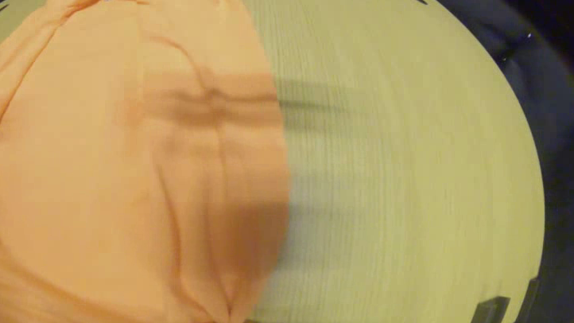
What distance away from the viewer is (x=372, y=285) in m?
0.126

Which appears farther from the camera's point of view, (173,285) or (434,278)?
(434,278)

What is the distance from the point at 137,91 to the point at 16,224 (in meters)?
0.125

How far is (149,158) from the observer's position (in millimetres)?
117

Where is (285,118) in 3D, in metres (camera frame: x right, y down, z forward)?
(0.000, -0.027, 0.143)

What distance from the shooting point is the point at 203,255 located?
110 mm

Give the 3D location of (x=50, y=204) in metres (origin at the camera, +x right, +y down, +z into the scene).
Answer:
(-0.132, 0.020, 0.096)

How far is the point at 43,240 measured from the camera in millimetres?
88

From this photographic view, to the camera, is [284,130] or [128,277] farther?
[284,130]

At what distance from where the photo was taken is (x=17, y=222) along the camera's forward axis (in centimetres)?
8.5

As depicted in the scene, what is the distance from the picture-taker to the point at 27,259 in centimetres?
8.0

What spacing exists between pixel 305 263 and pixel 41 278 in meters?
0.159

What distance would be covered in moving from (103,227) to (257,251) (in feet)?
0.273

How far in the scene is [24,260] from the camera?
0.079m

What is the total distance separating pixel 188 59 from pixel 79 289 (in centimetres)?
17.0

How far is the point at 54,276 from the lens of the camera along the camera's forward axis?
0.084 m

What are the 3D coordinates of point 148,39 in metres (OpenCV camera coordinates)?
(-0.086, -0.105, 0.141)

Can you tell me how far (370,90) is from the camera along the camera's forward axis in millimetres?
169

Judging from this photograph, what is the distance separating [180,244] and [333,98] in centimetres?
13.2

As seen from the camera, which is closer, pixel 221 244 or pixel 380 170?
pixel 221 244
